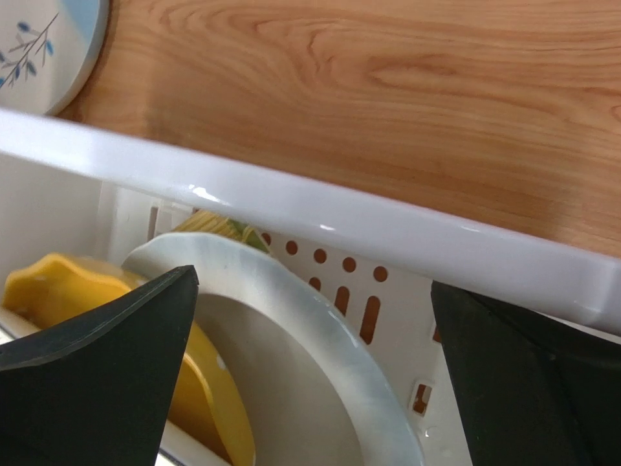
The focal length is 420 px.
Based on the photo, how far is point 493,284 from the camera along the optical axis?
97 mm

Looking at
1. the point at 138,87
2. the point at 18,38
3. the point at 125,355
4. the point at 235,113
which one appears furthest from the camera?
the point at 18,38

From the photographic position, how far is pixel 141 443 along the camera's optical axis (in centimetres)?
10.6

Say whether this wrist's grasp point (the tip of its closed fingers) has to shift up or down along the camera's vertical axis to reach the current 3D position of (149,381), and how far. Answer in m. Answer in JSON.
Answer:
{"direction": "down", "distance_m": 0.022}

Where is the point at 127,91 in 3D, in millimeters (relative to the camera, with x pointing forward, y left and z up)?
(312, 137, 106)

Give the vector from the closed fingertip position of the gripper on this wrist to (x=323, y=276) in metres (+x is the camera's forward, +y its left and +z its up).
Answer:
(0.114, -0.007, -0.011)

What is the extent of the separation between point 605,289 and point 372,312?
173mm

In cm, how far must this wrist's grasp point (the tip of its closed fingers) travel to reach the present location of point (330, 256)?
11.3

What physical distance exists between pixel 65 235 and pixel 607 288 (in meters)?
0.304

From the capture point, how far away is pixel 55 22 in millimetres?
320

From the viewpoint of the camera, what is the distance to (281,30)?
262 millimetres

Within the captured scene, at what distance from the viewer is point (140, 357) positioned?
0.346ft

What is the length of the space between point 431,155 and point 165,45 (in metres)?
0.202

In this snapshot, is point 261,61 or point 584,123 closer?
point 584,123

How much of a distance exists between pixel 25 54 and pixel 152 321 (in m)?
0.337

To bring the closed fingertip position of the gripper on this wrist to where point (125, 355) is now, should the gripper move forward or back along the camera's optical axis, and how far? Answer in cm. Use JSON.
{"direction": "back", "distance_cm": 5.2}

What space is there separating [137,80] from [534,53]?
263mm

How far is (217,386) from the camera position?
0.635 ft

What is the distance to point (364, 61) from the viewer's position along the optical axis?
24.5 cm

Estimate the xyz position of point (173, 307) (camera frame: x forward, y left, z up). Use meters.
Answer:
(0.127, 0.042, -0.023)

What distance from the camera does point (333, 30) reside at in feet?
0.818

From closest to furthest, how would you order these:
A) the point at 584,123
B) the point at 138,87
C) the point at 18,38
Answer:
the point at 584,123, the point at 138,87, the point at 18,38

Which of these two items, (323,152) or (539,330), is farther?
(323,152)

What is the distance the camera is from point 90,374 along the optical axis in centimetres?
8.3

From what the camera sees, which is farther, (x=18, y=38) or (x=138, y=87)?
(x=18, y=38)

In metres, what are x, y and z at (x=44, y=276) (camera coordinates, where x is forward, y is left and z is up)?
(0.226, 0.144, -0.024)
